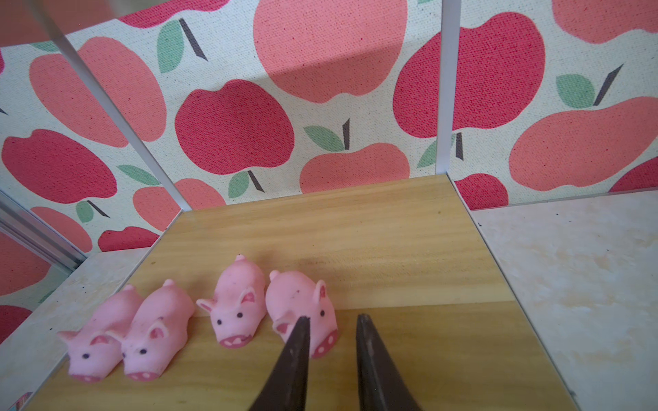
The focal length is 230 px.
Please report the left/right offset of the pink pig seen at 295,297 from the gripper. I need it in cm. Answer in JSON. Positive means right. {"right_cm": -1.8}
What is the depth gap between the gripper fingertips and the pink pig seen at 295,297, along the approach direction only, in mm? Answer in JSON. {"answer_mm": 25}
